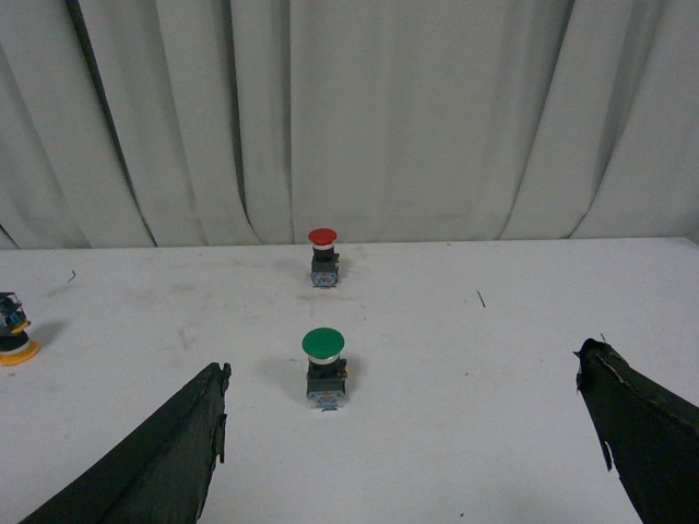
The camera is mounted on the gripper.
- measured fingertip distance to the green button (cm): 29.9
